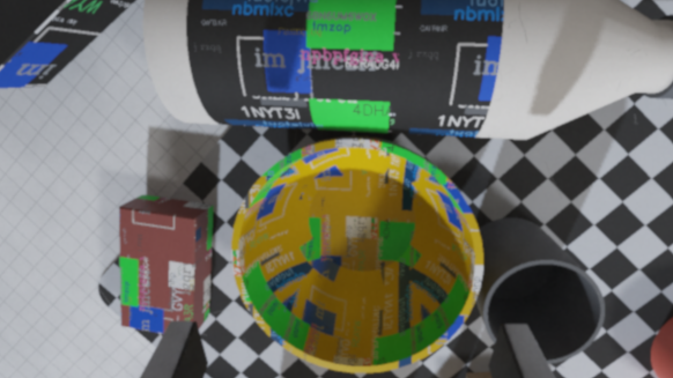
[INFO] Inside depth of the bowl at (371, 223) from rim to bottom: 4.7 centimetres
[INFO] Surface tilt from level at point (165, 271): 0 deg
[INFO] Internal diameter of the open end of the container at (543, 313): 4.3 centimetres
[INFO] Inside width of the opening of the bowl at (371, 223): 9.4 centimetres
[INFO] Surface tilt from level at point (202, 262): 90 deg
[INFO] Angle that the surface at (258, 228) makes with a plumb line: 15 deg
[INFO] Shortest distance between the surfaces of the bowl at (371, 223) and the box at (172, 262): 3.3 centimetres
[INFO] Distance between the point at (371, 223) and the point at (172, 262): 10.1 centimetres
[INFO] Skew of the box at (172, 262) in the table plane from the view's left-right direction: 84 deg
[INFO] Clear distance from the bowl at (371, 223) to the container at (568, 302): 0.4 centimetres
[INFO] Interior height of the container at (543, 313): 4.6 centimetres
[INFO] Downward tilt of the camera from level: 72 deg
